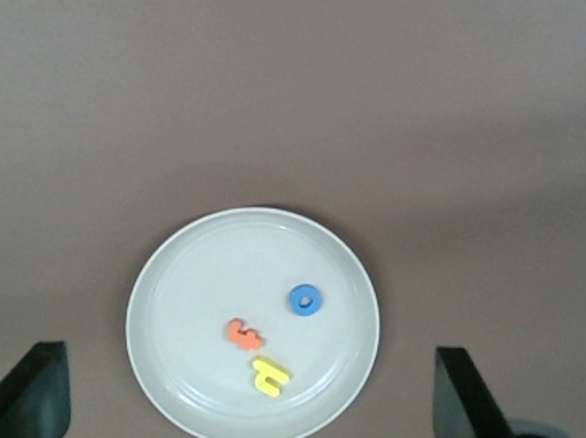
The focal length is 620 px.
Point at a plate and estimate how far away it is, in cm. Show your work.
Position in the image: (252, 315)
Edge pixels: (127, 327), (378, 327)
Size in pixels = 378 − 127 = 251 px
True size ≈ 19.7 cm
Distance = focal length × true size ÷ size in pixels = 620 × 19.7 ÷ 251 = 48.7 cm
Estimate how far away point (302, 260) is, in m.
0.50
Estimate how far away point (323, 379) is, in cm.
51.1
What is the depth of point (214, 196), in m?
0.50
